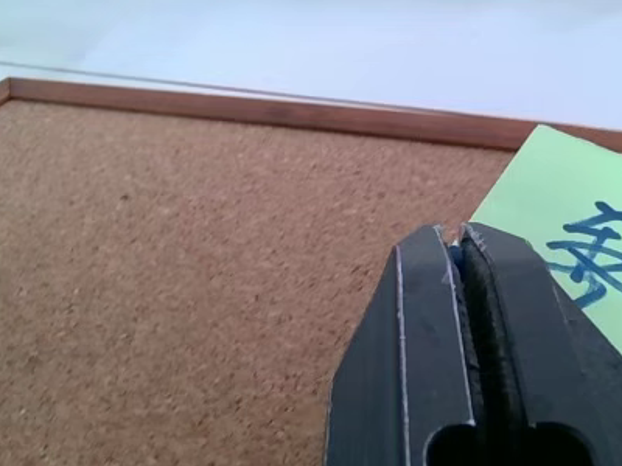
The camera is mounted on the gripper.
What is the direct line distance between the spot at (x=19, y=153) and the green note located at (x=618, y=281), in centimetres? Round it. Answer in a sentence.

Between the spot at (x=19, y=153) and the green note located at (x=618, y=281), the distance is 25 cm.

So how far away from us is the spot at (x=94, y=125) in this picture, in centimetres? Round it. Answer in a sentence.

Judging by eye, the spot at (x=94, y=125) is 29 cm from the camera.

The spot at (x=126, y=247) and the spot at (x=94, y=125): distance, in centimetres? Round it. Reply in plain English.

Straight-line distance, the spot at (x=126, y=247) to the spot at (x=94, y=125): 10 cm.

